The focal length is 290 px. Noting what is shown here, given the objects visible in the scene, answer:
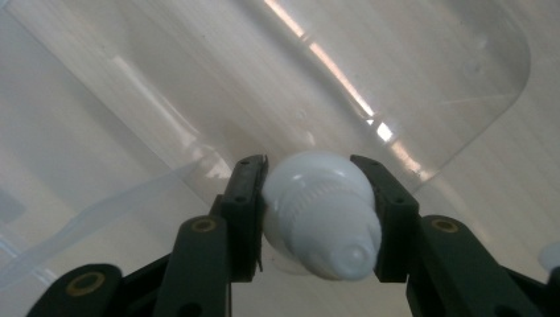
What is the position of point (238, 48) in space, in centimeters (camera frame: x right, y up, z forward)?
(-2.1, 5.6, 14.6)

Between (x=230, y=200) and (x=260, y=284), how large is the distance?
0.367 ft

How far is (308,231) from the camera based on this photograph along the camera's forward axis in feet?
0.216

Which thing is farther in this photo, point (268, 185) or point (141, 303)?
point (268, 185)

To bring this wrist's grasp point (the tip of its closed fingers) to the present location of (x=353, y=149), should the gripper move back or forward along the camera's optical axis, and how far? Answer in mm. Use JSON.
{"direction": "forward", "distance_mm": 42}

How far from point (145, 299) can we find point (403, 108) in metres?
0.141

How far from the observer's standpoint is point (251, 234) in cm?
7.4

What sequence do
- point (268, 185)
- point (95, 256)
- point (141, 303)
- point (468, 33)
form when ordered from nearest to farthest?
point (141, 303), point (268, 185), point (468, 33), point (95, 256)

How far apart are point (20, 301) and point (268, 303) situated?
148 millimetres

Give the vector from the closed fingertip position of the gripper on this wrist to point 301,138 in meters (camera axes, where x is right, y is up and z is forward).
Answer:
(0.003, 0.017, 0.041)

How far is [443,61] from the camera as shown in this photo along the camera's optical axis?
0.146 metres

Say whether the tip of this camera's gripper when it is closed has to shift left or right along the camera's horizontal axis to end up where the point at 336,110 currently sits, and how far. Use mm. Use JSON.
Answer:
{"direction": "right", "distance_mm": 21}

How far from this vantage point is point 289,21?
144 millimetres

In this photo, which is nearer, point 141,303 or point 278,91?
point 141,303

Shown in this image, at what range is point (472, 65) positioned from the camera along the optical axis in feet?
0.480

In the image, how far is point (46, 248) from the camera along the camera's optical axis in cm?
16.5

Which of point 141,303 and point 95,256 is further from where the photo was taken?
point 95,256

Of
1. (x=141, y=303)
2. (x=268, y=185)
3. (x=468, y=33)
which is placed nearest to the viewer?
(x=141, y=303)

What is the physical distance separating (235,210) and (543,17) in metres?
0.178

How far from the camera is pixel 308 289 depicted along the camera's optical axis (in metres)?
0.168

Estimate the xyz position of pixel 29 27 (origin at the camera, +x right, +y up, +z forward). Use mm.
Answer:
(-127, 67, 145)

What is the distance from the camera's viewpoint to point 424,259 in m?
0.064

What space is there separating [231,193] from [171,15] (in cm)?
11.2

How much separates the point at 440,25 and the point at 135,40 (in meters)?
0.155

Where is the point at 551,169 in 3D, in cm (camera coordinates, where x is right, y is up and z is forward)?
(14.8, -0.6, 15.5)

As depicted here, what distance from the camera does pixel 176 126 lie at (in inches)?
6.03

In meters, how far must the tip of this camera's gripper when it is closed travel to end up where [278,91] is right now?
0.056
